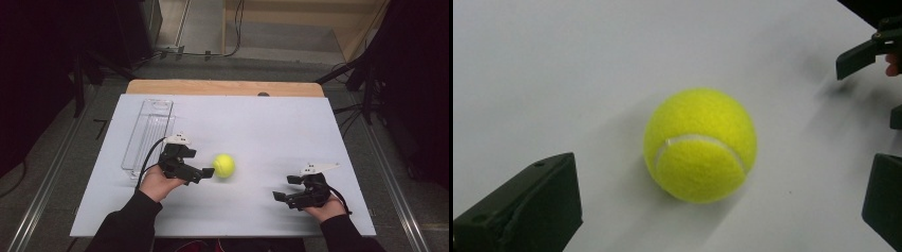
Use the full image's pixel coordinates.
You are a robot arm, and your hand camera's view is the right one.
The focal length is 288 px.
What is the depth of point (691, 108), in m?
0.145
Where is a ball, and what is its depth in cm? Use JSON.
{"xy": [699, 144], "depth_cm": 14.0}
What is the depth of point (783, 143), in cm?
24.6
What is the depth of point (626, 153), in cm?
19.1
